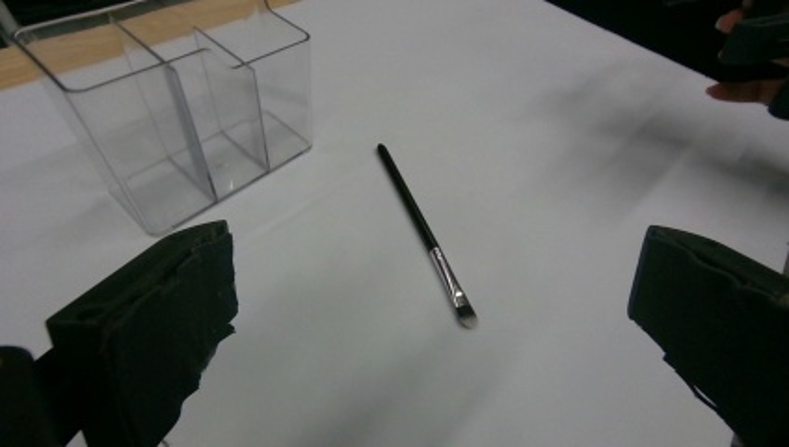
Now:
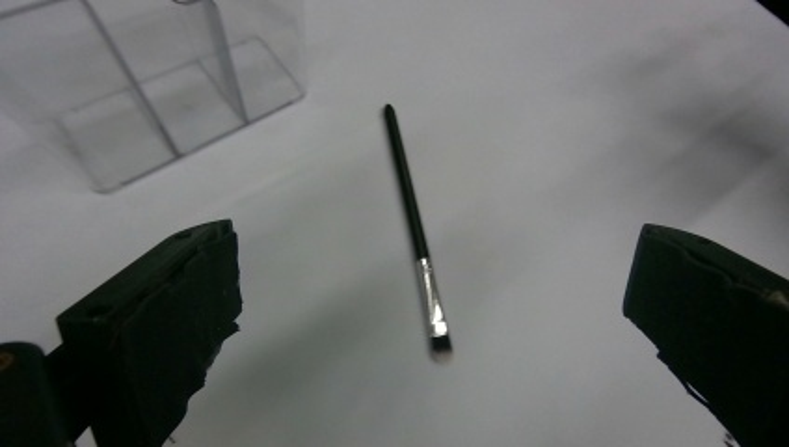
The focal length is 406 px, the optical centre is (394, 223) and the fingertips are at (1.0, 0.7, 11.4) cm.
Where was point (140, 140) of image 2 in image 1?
[184, 193]
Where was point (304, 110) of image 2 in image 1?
[313, 157]
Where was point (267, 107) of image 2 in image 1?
[282, 158]
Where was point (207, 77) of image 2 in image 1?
[231, 143]
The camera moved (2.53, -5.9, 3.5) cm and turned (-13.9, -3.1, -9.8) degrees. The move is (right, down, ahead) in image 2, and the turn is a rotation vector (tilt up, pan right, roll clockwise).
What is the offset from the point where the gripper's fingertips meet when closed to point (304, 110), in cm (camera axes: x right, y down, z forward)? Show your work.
Same point in image 1: (313, 157)
Lens distortion: small
Corrected for the turn = (313, 157) rotated by (13.9, 3.1, 9.8) degrees = (352, 39)
Shift in y = 39 − 110 = -71 px
Pixels from centre = 39 − 223 = -184 px
Depth = (focal length × move down − pixels from centre × move ahead) / shift = (406 × (-5.9) − (-184) × 3.5) / (-71) = (-2395.4 − (-644)) / (-71) = -1751.4 / (-71) = 24.7 cm
Right of the camera = (x − centre x) × depth / focal length = (304 − 394) × 24.7 / 406 = -5.5 cm
Down from the camera = (y − centre y) × depth / focal length = (110 − 223) × 24.7 / 406 = -6.9 cm
From the fingertips = (right, down, depth) − fingertips = (-5.5, -6.9, 24.7) − (1.0, 0.7, 11.4) = (-6.5, -7.6, 13.3) cm
Would closing now pinch that exact spot? no
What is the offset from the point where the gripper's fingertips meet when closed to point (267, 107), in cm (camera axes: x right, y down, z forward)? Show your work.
Same point in image 1: (282, 158)
Lens distortion: small
Corrected for the turn = (282, 158) rotated by (13.9, 3.1, 9.8) degrees = (320, 35)
Shift in y = 35 − 107 = -72 px
Pixels from centre = 35 − 223 = -188 px
Depth = (focal length × move down − pixels from centre × move ahead) / shift = (406 × (-5.9) − (-188) × 3.5) / (-72) = (-2395.4 − (-658)) / (-72) = -1737.4 / (-72) = 24.1 cm
Right of the camera ≈ -7.7 cm
Down from the camera ≈ -7.0 cm
From the fingertips = (right, down, depth) − fingertips = (-7.7, -7.0, 24.1) − (1.0, 0.7, 11.4) = (-8.7, -7.7, 12.7) cm
Would closing now pinch that exact spot? no
